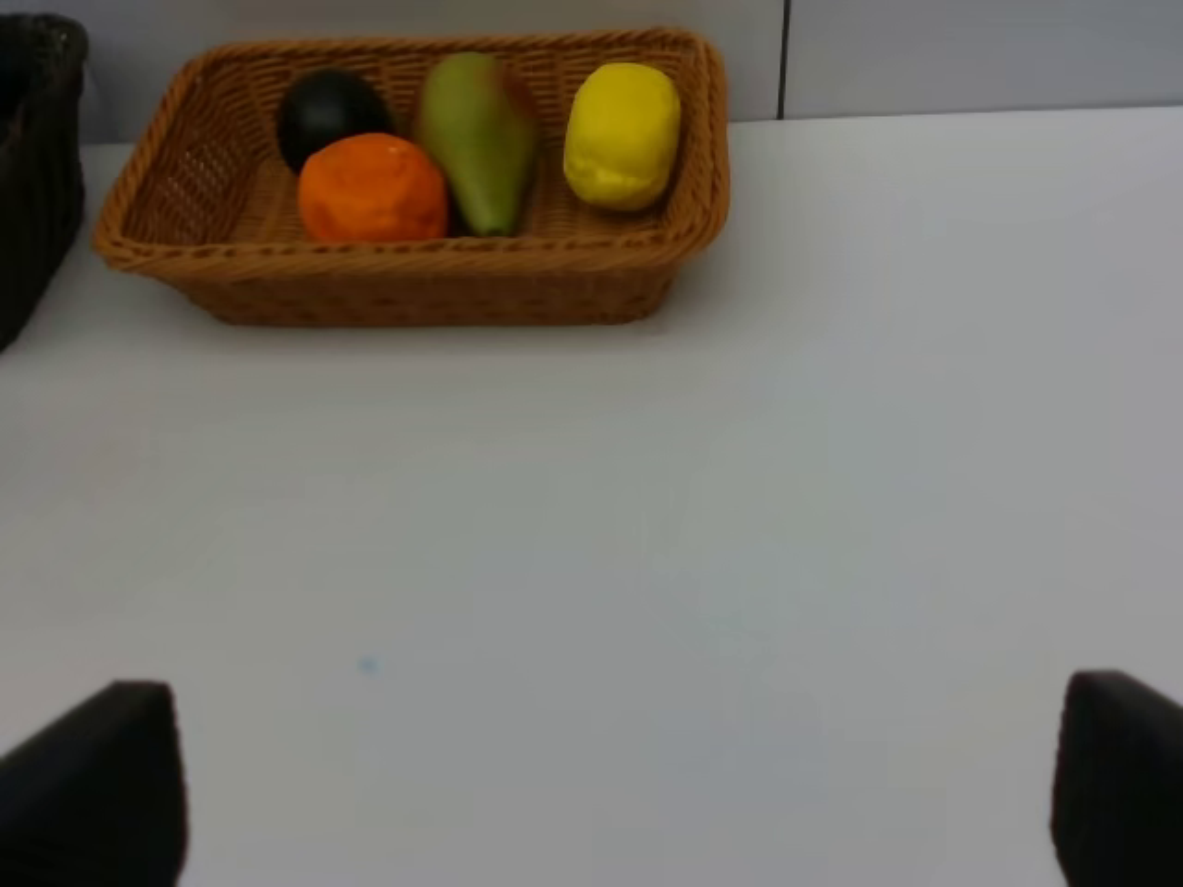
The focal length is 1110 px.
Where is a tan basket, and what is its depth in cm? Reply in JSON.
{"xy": [198, 213], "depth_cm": 59.2}
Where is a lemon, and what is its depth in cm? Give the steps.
Position in the image: (625, 111)
Edges: (611, 207), (635, 63)
Span in pixels = sqrt((635 - 611)^2 + (207 - 63)^2) = 146 px
Real span ≈ 7.7 cm
Distance = focal length * real span / span in pixels = 1110 * 7.7 / 146 = 58.5 cm
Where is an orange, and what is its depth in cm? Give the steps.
Position in the image: (372, 185)
Edges: (300, 187), (446, 187)
Span in pixels = 446 - 300 = 146 px
Real span ≈ 7.2 cm
Distance = focal length * real span / span in pixels = 1110 * 7.2 / 146 = 54.7 cm
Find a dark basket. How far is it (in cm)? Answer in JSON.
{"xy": [39, 148], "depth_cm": 55.4}
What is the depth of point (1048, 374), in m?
0.513
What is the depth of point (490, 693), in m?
0.421
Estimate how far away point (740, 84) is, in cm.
65.0
